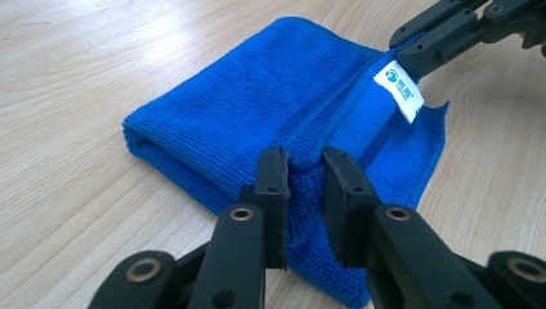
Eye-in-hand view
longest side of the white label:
3.2 cm
